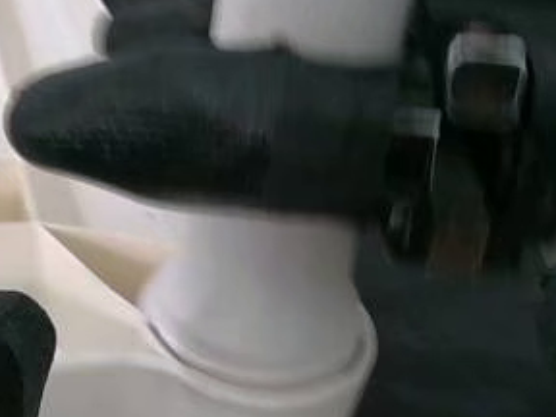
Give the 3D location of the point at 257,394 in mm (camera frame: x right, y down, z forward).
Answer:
(-4, 36, 152)

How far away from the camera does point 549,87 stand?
0.386ft

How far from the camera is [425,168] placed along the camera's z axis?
0.12m

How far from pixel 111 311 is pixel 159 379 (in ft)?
0.06

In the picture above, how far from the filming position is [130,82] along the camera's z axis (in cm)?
11.0

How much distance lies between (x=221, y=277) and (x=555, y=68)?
0.07m

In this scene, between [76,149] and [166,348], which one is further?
[166,348]

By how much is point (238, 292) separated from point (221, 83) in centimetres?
4.9

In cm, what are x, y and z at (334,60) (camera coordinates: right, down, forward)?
(0.8, -2.1, 11.4)

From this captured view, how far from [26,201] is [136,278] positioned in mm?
34

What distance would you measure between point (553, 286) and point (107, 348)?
0.283ft

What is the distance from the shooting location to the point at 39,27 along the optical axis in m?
0.30

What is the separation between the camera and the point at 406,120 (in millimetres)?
113

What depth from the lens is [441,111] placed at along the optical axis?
11.7 centimetres

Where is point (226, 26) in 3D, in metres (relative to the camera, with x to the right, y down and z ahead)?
(-0.008, -0.027, 0.119)

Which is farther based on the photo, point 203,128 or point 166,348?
point 166,348

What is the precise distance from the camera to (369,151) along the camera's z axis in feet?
0.37

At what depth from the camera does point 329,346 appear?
15.6 centimetres

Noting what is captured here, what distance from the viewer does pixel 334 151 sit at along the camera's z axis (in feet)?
0.36

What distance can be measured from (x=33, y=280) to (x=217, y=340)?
4.3 centimetres
